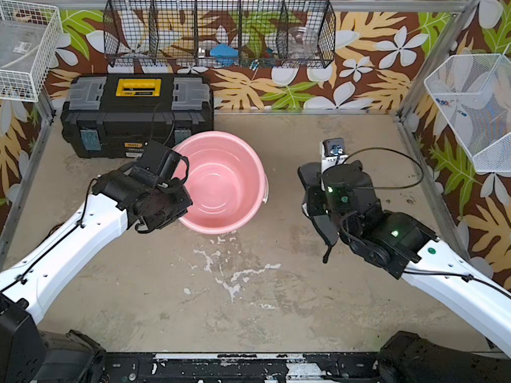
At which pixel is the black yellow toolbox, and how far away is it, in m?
(107, 116), 0.983 m
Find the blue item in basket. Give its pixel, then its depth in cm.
(225, 54), 96.2 cm
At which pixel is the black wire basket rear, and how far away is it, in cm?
(164, 23), 98.7 cm
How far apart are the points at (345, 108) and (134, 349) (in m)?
0.974
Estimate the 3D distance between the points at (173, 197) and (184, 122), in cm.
31.9
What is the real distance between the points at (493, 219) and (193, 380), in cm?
77.4
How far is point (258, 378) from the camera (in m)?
0.762
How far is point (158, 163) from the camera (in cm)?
61.9
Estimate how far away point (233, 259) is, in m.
0.918
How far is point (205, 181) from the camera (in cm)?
95.4
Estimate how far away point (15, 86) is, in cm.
80.1
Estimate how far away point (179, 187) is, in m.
0.730
